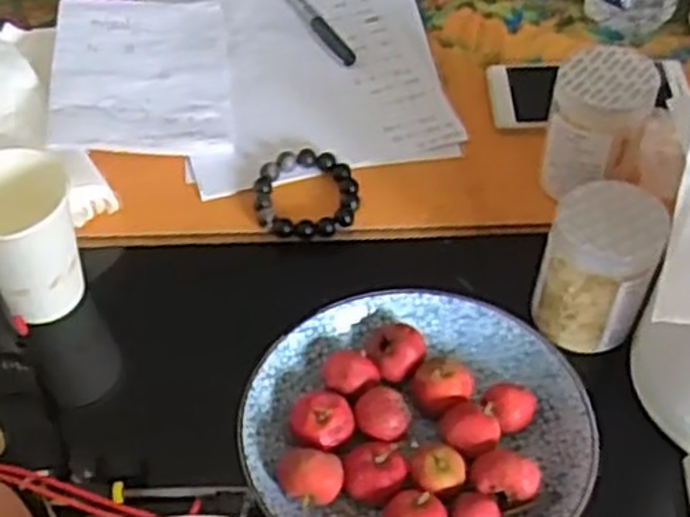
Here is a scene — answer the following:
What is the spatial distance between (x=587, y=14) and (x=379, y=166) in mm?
224

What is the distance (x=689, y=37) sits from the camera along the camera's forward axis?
2.368ft

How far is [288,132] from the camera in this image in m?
0.670

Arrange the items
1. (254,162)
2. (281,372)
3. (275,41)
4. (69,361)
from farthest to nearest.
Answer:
(275,41) → (254,162) → (69,361) → (281,372)

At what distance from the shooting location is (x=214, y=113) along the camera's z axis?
676mm

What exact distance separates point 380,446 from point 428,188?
8.50 inches

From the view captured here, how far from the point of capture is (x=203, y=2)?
0.752m

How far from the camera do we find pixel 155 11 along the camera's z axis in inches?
29.14

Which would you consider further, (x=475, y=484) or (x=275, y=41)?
(x=275, y=41)

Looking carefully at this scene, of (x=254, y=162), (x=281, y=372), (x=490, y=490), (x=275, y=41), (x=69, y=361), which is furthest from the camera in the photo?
(x=275, y=41)

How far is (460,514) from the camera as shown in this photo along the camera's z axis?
444 mm

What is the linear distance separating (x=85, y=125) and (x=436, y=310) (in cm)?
28.3

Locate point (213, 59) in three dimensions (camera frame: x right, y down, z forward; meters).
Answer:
(-0.099, -0.147, 0.708)

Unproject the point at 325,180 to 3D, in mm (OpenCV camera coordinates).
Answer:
(-13, -51, 626)

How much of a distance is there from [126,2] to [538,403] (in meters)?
0.472

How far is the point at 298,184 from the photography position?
2.045 feet

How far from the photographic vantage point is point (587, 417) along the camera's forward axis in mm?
475

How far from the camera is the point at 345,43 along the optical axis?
2.372ft

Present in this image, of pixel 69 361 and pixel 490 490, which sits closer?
pixel 490 490

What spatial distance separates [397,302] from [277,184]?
0.465 ft

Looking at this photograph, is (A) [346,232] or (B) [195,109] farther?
(B) [195,109]

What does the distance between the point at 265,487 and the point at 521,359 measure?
0.157 m

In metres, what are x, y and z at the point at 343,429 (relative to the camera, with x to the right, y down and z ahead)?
(-0.001, 0.089, 0.479)
